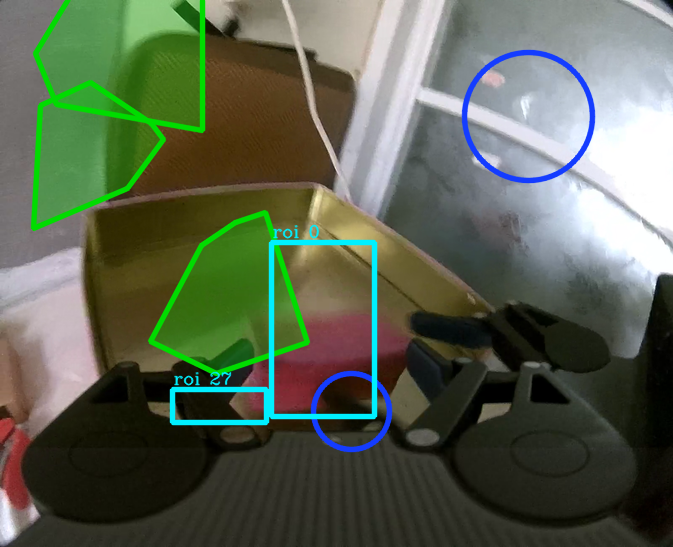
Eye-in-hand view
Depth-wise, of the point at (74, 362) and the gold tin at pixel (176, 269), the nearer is the point at (74, 362).
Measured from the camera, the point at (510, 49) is 285 mm away.
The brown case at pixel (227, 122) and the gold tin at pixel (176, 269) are 184 mm apart.
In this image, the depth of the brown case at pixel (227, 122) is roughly 333 mm.
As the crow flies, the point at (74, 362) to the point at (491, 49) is 574 mm.
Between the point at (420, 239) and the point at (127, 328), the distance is 413 mm.
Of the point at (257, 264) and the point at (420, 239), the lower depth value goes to the point at (257, 264).
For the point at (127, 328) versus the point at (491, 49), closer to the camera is the point at (127, 328).
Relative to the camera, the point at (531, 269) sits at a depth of 352 mm.
